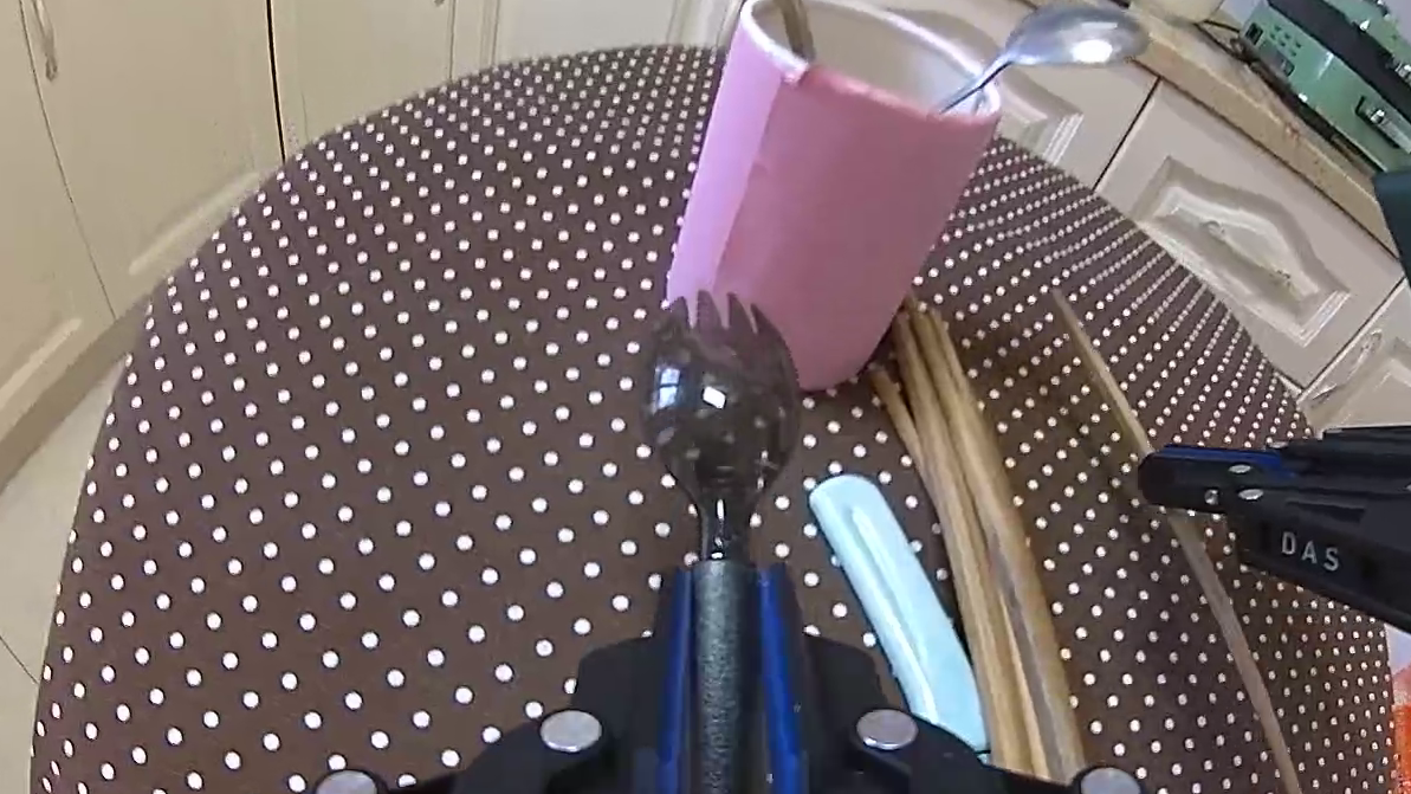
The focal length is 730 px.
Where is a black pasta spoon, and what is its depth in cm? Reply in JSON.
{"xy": [718, 400], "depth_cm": 13.6}
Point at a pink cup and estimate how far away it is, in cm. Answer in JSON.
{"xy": [814, 205], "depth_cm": 18.5}
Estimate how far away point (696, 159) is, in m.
0.316
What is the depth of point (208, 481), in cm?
16.7
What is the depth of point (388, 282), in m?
0.228
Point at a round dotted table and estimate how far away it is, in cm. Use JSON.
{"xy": [334, 349], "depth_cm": 20.6}
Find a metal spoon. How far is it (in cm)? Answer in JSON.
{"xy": [1073, 42], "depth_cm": 18.0}
